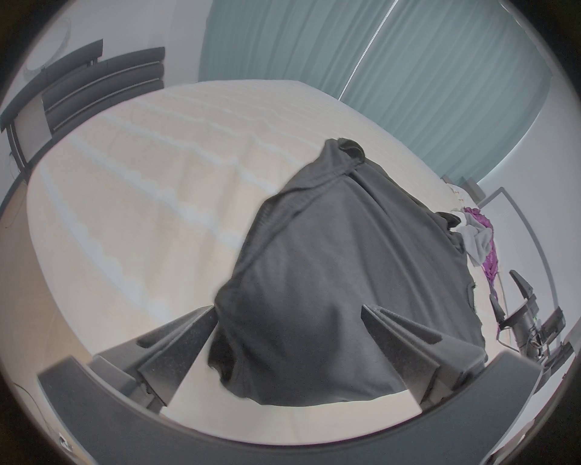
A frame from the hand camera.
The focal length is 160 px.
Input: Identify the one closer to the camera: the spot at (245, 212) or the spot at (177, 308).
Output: spot at (177, 308)
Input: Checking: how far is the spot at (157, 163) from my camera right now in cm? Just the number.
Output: 13.2
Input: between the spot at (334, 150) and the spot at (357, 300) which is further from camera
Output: spot at (334, 150)
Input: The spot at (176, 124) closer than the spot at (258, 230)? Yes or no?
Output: No
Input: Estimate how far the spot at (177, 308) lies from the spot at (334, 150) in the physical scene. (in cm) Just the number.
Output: 28.7
